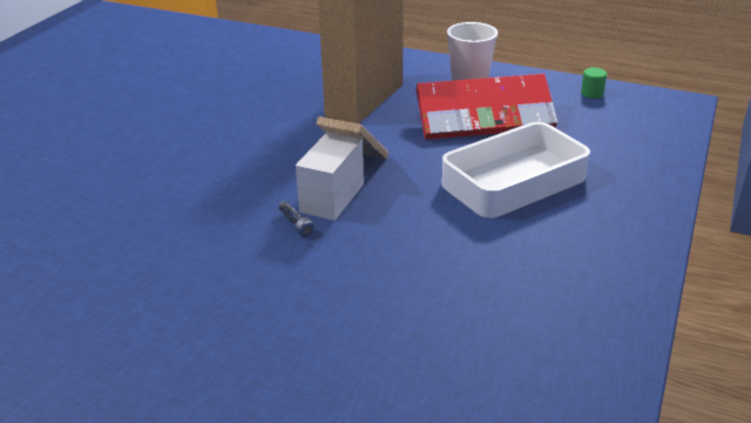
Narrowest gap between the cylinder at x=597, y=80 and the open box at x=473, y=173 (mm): 157 mm
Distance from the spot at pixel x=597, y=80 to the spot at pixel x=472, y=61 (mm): 170 mm
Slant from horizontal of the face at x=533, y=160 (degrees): 0 deg
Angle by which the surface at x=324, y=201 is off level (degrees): 90 deg
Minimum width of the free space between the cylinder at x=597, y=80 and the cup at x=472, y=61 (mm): 124 mm
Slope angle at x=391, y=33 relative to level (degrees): 90 deg
